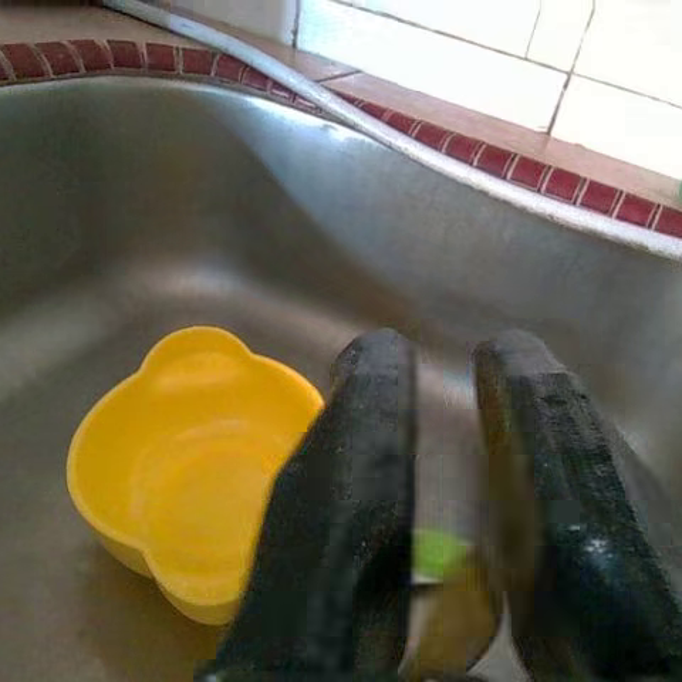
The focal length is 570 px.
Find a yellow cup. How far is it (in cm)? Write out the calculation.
Position in the image: (175, 461)
Opposite edges: (135, 570), (233, 335)
Size in pixels = √((233 − 135)² + (570 − 335)²) = 255 px
Actual size ≈ 12.0 cm
Distance = focal length × actual size ÷ size in pixels = 570 × 12.0 ÷ 255 = 26.8 cm
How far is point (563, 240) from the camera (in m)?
0.287
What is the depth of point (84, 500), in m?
0.217
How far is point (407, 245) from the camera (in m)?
0.323
